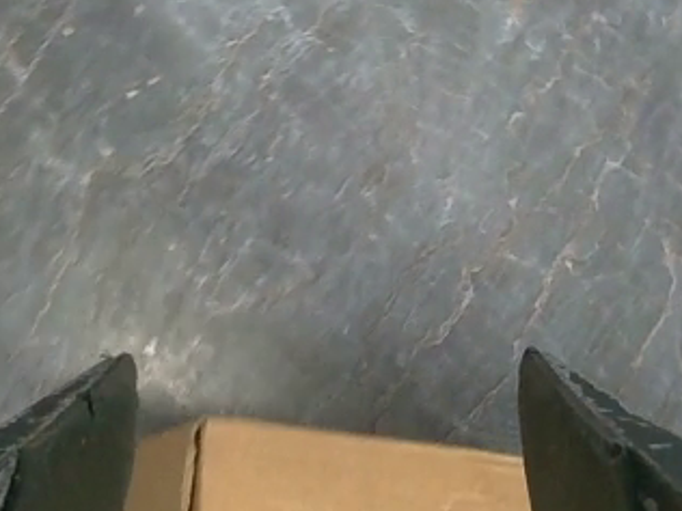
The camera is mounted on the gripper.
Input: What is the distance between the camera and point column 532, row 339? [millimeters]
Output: About 412 mm
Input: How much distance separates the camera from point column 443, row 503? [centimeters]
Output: About 27.1 cm
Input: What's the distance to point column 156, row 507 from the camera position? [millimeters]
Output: About 251 mm
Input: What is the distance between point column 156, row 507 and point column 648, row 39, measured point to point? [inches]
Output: About 14.7 in
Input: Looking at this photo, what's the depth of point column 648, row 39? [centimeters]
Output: About 47.4 cm
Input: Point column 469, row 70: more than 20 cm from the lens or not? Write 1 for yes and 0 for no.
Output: 1
